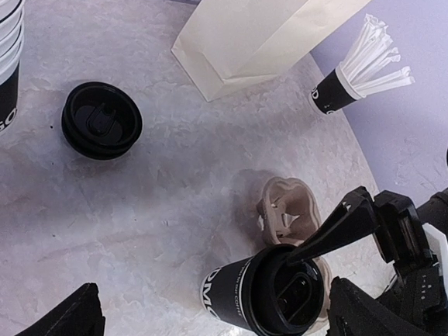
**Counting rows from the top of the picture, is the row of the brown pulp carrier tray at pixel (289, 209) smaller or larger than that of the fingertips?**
smaller

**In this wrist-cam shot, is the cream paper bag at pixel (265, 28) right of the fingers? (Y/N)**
Y

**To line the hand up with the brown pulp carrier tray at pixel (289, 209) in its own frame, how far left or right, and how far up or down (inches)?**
4.6 in to the right, 5.8 in down

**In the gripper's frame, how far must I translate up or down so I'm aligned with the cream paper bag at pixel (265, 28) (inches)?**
4.0 in up

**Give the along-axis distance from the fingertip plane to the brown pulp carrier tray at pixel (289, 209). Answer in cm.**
26.3 cm

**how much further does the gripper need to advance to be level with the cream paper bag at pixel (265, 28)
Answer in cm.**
26.8 cm

